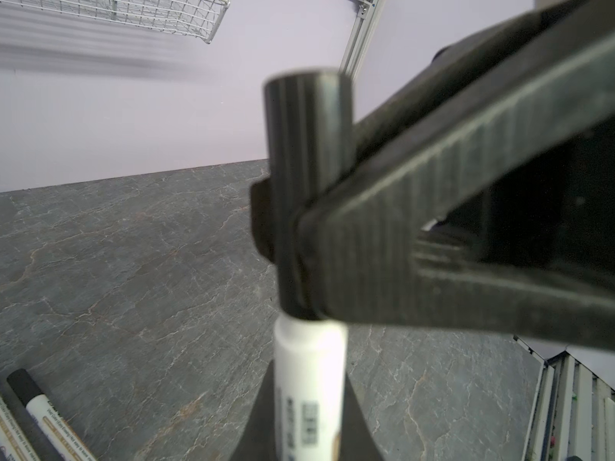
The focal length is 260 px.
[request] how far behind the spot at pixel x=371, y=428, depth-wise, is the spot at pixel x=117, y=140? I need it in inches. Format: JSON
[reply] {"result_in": 4.8}
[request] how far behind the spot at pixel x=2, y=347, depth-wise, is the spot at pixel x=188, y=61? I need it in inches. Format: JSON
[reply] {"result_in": 7.5}
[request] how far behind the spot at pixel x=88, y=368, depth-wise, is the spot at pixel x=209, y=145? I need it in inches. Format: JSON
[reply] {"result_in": 11.7}
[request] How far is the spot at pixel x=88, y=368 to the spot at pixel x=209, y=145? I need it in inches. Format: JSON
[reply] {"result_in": 16.9}
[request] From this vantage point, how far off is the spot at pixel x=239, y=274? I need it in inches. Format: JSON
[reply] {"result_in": 16.2}
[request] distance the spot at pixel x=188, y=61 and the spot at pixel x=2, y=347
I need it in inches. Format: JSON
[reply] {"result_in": 17.5}
